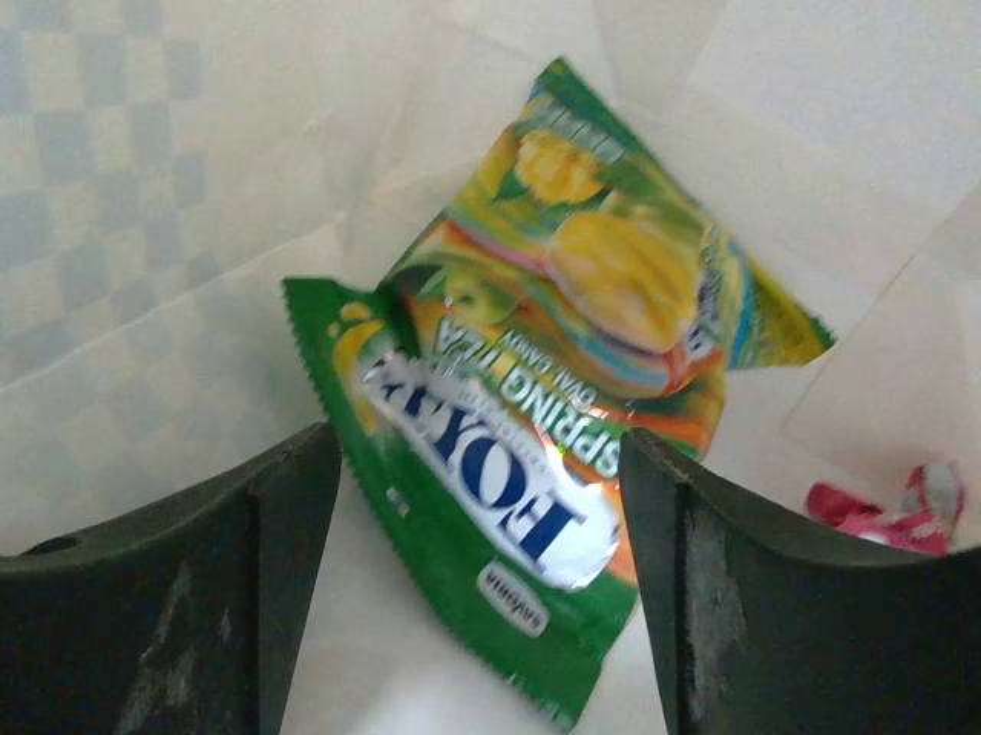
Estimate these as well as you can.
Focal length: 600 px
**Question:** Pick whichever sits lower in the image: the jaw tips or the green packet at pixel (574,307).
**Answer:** The jaw tips.

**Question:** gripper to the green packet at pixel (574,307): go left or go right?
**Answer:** Right.

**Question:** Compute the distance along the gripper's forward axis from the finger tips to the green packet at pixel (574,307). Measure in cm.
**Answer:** 4.9 cm.

